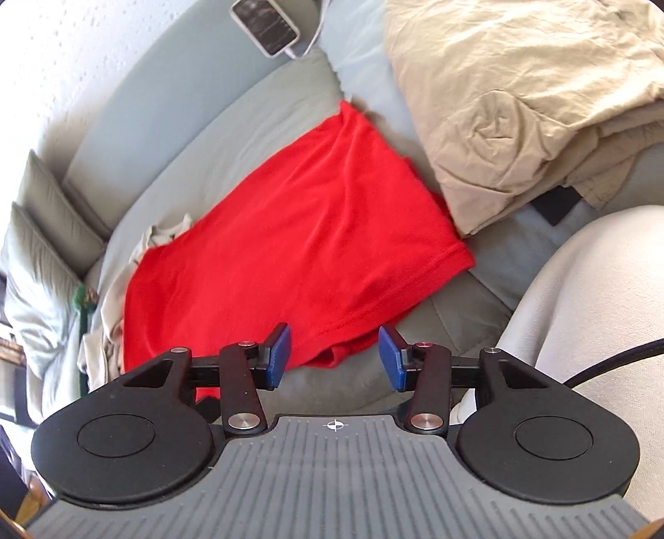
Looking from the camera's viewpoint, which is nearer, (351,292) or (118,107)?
(351,292)

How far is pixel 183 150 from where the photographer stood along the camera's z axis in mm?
631

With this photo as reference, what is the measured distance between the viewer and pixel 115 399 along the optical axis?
0.055 m

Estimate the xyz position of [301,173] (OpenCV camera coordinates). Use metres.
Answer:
(-0.041, -0.098, 0.332)

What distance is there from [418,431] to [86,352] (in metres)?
0.562

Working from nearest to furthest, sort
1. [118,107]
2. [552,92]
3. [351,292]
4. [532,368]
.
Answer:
[532,368] → [552,92] → [351,292] → [118,107]

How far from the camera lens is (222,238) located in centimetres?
35.2

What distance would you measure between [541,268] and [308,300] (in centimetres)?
17.7

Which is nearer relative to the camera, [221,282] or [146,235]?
[221,282]

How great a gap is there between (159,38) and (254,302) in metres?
0.695

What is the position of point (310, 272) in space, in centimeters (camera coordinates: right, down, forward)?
(-2.3, 0.8, 24.8)

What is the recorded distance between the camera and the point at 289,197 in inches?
12.41

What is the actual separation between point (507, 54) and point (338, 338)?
0.749ft

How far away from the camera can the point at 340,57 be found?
1.296 feet

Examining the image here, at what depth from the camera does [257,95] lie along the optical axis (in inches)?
20.81

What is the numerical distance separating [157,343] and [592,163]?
44.2 centimetres

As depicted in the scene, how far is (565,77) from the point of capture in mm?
119

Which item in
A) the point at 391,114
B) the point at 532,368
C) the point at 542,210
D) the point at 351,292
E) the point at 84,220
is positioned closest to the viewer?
the point at 532,368

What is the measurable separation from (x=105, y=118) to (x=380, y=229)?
831 millimetres

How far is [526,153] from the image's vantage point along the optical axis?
0.134 metres

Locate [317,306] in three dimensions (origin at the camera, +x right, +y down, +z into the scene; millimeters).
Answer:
(-16, 33, 232)

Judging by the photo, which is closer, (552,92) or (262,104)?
(552,92)

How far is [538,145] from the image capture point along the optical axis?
128mm
